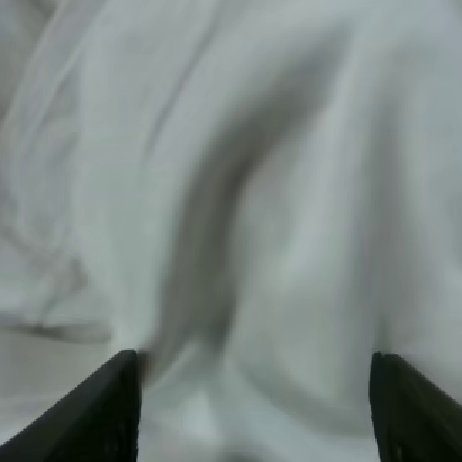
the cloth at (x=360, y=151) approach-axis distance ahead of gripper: 3.3 cm.
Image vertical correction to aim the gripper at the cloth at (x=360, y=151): Up.
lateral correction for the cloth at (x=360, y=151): Right.
